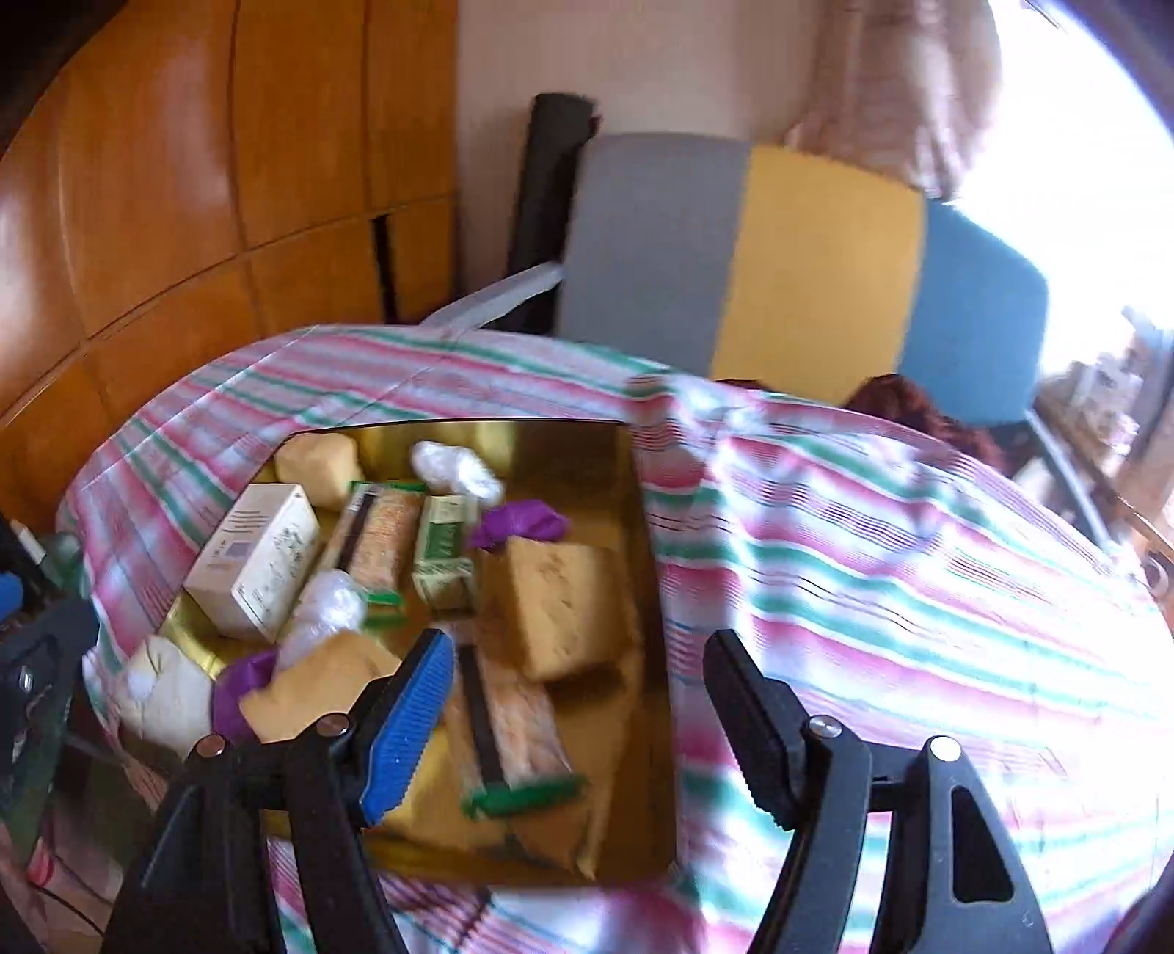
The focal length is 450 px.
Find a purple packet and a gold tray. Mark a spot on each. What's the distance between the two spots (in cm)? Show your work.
Purple packet: pixel (523, 518), depth ≈ 25.5 cm
Gold tray: pixel (577, 465), depth ≈ 33.1 cm
Difference across the image ≈ 4.8 cm
Depth difference = 33.1 - 25.5 = 7.6 cm
Total distance = √(difference across the image² + depth difference²) = √(4.8² + 7.6²) = 9.0 cm
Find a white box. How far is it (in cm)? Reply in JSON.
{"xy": [246, 577], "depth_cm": 20.3}
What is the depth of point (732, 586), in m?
0.246
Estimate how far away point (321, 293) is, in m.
0.858
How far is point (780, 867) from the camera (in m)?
0.144
